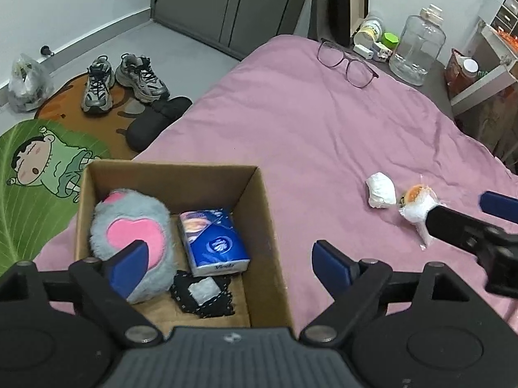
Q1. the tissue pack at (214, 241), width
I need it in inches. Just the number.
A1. 2.2

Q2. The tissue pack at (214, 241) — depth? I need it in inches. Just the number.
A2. 11.2

